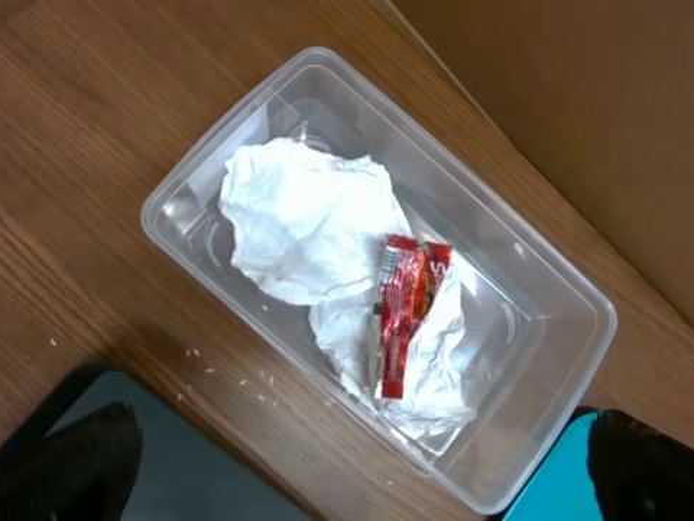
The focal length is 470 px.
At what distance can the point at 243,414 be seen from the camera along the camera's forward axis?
1.278 feet

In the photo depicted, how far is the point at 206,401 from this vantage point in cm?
38.6

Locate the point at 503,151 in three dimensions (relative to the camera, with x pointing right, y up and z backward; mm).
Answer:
(161, 112, -476)

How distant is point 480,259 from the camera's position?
0.438m

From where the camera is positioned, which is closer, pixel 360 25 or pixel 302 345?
pixel 302 345

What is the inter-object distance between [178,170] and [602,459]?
28.4 cm

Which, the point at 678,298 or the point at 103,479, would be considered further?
the point at 678,298

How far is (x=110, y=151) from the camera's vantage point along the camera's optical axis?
0.404m

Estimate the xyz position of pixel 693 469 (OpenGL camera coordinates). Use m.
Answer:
(0.051, -0.031, -0.066)

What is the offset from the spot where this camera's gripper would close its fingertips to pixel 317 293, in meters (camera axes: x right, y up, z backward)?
(-0.028, 0.007, -0.298)

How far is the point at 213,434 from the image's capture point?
383 millimetres

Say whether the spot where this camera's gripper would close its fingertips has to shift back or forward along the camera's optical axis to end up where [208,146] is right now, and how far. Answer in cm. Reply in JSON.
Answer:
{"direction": "forward", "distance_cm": 22.2}

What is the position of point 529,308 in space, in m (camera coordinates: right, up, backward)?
(0.173, -0.046, -0.436)

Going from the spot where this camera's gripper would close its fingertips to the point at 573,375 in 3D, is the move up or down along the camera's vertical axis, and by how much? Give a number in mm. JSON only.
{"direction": "down", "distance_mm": 52}

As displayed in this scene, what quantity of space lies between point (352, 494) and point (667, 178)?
0.373 metres

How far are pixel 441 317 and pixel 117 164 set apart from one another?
0.999ft

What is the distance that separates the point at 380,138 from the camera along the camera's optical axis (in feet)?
1.297

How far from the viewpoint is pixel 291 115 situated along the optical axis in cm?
42.5

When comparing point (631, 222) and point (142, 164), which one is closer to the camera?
point (142, 164)

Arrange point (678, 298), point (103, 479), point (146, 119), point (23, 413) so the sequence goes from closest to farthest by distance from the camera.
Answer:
point (103, 479) < point (23, 413) < point (146, 119) < point (678, 298)

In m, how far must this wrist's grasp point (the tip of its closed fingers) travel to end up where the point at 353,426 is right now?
0.328

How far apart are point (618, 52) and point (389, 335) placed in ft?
0.896

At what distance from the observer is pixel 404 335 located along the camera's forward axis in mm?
379

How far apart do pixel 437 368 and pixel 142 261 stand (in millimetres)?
263

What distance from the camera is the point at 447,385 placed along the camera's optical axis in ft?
1.324

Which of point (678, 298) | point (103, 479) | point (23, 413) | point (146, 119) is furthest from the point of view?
point (678, 298)

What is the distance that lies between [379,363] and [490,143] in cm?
25.6
